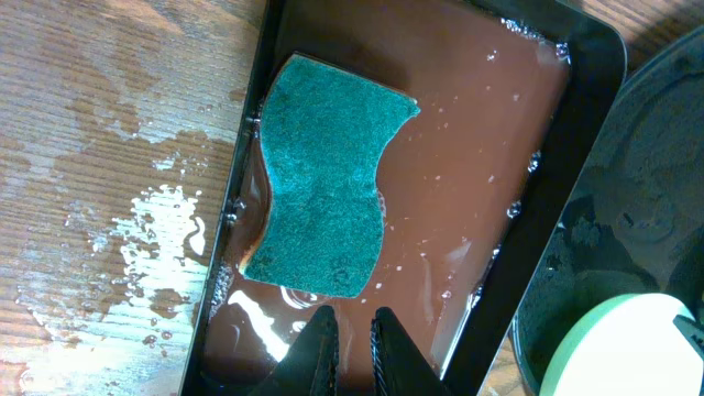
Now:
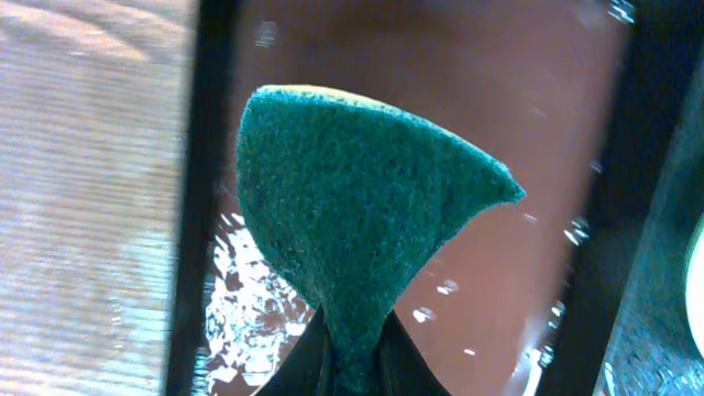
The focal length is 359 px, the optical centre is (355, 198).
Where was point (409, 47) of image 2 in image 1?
[412, 59]
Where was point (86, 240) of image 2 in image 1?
[102, 196]
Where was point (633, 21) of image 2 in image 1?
[571, 68]
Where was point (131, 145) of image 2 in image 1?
[156, 112]
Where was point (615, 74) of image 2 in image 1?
[552, 101]
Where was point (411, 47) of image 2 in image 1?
[414, 59]
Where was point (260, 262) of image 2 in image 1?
hidden
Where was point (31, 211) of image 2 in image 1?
[45, 165]
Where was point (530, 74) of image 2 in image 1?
[496, 93]
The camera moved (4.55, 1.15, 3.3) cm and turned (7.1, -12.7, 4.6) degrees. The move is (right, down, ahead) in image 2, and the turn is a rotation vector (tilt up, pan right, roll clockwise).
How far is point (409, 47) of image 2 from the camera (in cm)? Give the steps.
Match in image 1: (412, 59)
Lens distortion: small
With the camera's turn undone = (412, 59) rotated by (-7.1, 12.7, -4.6) degrees = (484, 94)
Parallax in x = 484 - 409 = 75 px
Pixels from centre = 484 - 355 = 129 px
Depth = (focal length · move right - pixels from centre · move ahead) / parallax = (359 · 4.55 - 129 · 3.3) / 75 = (1633.45 - 425.7) / 75 = 1207.75 / 75 = 16.1 cm
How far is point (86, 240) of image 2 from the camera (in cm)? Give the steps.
Match in image 1: (102, 196)
Lens distortion: small
With the camera's turn undone = (102, 196) rotated by (-7.1, 12.7, -4.6) degrees = (207, 254)
Parallax in x = 207 - 86 = 121 px
Pixels from centre = 207 - 355 = -148 px
Depth = (focal length · move right - pixels from centre · move ahead) / parallax = (359 · 4.55 - (-148) · 3.3) / 121 = (1633.45 - (-488.4)) / 121 = 2121.85 / 121 = 17.5 cm
